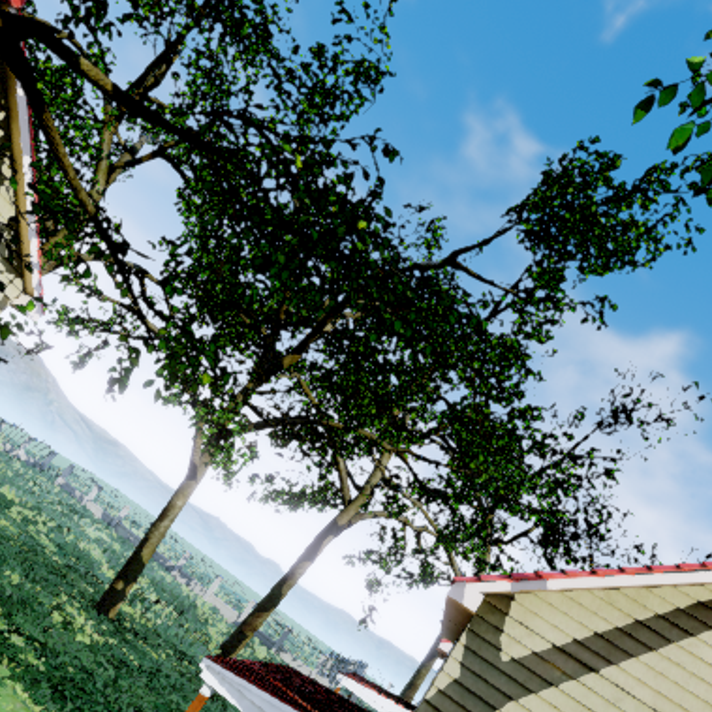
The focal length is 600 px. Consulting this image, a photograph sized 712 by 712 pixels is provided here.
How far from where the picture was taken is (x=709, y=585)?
8810mm

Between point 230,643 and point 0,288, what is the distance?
86.5 ft

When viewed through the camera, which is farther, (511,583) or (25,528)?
(25,528)

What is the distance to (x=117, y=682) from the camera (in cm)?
1554

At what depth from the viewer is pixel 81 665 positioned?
14.9 meters

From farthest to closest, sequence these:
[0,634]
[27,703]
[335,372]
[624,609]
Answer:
[335,372]
[0,634]
[27,703]
[624,609]

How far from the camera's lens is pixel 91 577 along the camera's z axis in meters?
25.4

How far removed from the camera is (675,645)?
846 centimetres

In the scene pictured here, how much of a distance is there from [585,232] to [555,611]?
1215 centimetres

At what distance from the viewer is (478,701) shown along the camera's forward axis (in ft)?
27.5

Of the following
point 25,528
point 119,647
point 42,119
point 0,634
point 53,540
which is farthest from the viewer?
point 53,540

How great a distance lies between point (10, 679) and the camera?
11667 millimetres

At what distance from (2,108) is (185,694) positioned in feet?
56.1

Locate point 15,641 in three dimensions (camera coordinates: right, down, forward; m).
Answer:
(-8.20, 6.94, 13.70)

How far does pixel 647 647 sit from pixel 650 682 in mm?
490

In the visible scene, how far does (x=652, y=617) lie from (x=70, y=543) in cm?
2717

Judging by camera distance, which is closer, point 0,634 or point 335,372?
point 0,634

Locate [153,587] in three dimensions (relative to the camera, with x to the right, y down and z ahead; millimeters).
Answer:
(-10881, 12550, 30881)

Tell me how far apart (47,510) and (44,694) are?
23.3m

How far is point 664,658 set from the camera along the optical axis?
8380mm

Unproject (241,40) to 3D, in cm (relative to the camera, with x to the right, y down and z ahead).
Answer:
(-181, -486, 1015)

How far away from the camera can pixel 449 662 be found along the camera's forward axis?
8.68 m

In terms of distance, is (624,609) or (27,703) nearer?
(624,609)
